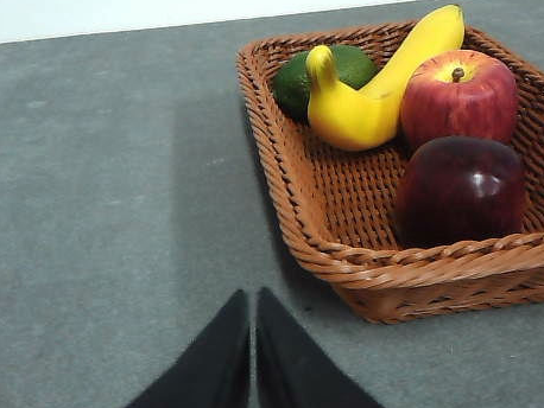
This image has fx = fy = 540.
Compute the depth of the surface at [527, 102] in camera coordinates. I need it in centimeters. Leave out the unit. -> 35.2
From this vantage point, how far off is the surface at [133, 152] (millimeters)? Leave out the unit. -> 421
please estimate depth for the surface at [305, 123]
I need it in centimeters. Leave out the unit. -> 42.4
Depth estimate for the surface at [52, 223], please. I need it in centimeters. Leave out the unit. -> 35.1
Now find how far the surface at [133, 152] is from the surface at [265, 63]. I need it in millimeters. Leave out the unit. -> 128
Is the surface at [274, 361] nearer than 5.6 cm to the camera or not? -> No.
